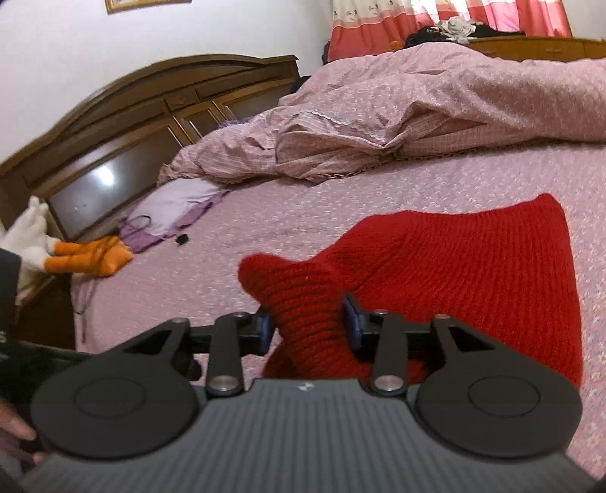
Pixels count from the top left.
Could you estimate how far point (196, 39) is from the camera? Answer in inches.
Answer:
Depth: 50.5in.
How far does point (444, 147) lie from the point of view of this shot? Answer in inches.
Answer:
The camera is 19.8in from point (444, 147).
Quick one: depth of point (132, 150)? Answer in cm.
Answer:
The camera is 100.7cm from point (132, 150).
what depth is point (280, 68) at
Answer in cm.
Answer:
Close to 177.3cm.
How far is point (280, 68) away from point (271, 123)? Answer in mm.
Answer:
Around 1248mm, point to point.
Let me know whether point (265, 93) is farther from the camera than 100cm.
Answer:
yes
